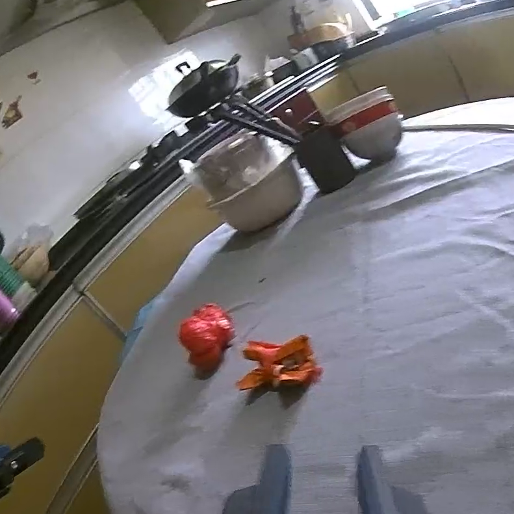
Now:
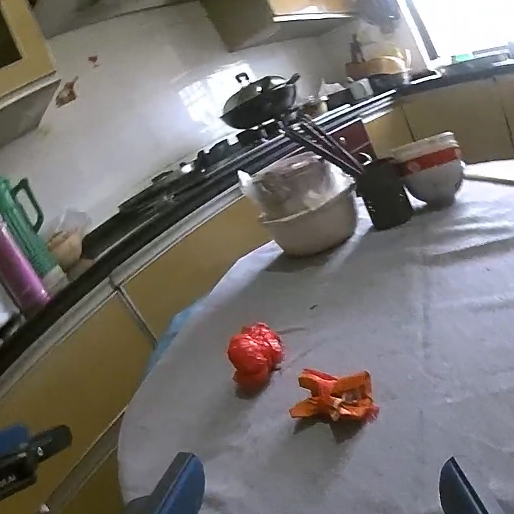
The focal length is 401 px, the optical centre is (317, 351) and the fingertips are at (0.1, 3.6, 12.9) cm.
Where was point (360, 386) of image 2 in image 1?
[300, 350]
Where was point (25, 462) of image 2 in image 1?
out of view
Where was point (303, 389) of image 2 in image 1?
[250, 361]
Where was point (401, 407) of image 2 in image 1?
[344, 366]
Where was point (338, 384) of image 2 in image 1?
[279, 351]
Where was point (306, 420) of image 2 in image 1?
[256, 391]
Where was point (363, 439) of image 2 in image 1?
[307, 402]
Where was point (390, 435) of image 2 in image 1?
[333, 394]
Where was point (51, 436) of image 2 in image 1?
[23, 450]
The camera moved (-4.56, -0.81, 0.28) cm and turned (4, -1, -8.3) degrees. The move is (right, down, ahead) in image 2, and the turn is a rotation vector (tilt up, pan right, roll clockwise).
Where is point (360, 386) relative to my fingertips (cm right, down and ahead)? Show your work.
In image 1: (300, 350)
Lens distortion: small
Without the rotation = (300, 350) rotated by (-4, 1, 8.3) degrees = (305, 376)
Disparity in x = 305 - 360 = -55 px
Pixels from centre = 305 - 317 = -12 px
Depth = (focal length * move right - pixels from centre * move ahead) / disparity = (401 * (-4.56) - (-12) * 0.28) / (-55) = (-1828.56 - (-3.36)) / (-55) = -1825.2 / (-55) = 33.2 cm
Right of the camera = (x - centre x) * depth / focal length = (360 - 317) * 33.2 / 401 = 3.6 cm
Down from the camera = (y - centre y) * depth / focal length = (386 - 351) * 33.2 / 401 = 2.9 cm
From the fingertips = (right, down, depth) - fingertips = (3.6, 2.9, 33.2) - (0.1, 3.6, 12.9) = (3.5, -0.7, 20.3) cm
Is that point where the fingertips would close? no
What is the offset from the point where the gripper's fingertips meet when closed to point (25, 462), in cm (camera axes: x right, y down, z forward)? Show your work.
In image 1: out of view, so can't triangulate
Depth ≈ 19.0 cm
Right of the camera ≈ -17.8 cm
Down from the camera ≈ 6.8 cm
From the fingertips = (right, down, depth) - fingertips = (-17.8, 6.8, 19.0) - (0.1, 3.6, 12.9) = (-17.9, 3.2, 6.1) cm
Is that point where the fingertips would close? no
